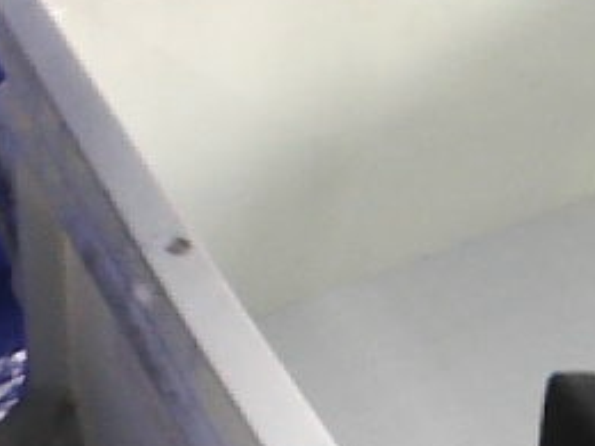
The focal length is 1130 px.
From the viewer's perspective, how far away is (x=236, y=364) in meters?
0.25

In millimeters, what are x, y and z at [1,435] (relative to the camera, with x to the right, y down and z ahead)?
(-27, 20, 105)

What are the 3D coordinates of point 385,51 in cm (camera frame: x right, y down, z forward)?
(3.7, -7.1, 46.4)

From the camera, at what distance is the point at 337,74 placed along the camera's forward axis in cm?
45.7

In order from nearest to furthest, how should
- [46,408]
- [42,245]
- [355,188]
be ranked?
[46,408], [42,245], [355,188]

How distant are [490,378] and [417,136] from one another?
119mm

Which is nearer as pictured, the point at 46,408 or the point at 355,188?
the point at 46,408

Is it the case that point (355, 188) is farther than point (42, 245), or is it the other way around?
point (355, 188)

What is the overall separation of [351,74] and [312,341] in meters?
0.14

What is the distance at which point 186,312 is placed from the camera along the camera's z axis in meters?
0.26

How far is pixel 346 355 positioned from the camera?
528 mm

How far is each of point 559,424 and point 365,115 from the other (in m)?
0.38

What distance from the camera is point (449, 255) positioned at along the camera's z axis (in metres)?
0.58

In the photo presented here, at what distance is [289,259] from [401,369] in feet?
0.24

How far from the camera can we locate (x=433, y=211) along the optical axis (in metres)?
0.56

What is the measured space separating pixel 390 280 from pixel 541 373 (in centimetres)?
8.7

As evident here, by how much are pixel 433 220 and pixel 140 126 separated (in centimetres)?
19.4

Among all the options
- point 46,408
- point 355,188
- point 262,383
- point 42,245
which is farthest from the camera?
point 355,188

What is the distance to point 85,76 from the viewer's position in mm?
317

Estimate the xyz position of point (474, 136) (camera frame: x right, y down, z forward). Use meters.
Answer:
(0.085, -0.041, 0.534)

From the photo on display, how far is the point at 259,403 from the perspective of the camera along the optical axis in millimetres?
246

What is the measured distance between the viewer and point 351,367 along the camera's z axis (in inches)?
20.62
